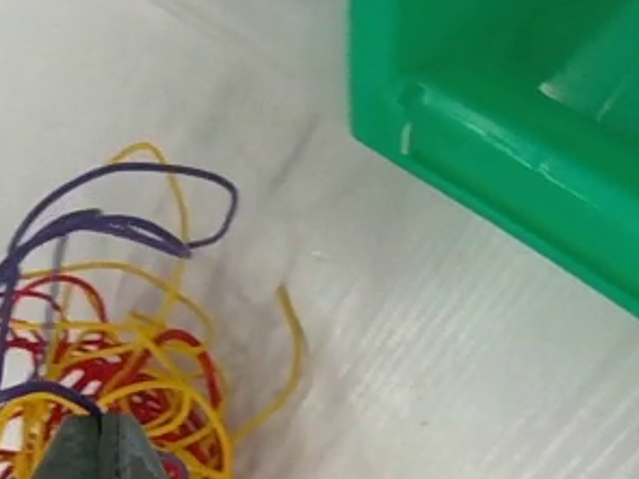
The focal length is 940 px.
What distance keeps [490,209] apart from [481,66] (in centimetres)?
3.8

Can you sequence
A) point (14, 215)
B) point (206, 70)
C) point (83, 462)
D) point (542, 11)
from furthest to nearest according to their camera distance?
point (14, 215), point (206, 70), point (542, 11), point (83, 462)

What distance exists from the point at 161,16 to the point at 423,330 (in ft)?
0.41

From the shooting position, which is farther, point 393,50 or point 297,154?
point 297,154

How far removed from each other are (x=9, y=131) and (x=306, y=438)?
0.497 ft

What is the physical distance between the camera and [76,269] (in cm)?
31.2

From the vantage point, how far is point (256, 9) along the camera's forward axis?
27.7cm

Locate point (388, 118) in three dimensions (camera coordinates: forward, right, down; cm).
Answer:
(21.6, 1.4, -2.6)

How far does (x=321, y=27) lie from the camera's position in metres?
0.21

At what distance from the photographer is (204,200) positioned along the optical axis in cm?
28.8

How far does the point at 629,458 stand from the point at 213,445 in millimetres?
109

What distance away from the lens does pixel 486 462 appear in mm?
255

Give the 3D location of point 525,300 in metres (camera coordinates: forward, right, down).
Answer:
(0.248, 0.049, 0.016)

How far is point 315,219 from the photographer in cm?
27.3

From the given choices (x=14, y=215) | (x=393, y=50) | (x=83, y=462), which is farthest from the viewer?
(x=14, y=215)

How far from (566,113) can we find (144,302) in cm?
13.9

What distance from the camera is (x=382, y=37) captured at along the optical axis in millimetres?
195

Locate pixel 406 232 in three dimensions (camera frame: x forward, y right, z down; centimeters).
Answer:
(26.1, 2.2, -0.1)

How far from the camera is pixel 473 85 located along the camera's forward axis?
0.22m

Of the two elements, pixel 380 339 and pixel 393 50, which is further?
pixel 380 339

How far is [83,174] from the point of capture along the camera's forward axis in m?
0.31

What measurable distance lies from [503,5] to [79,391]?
0.489 feet

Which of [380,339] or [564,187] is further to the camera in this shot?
[380,339]
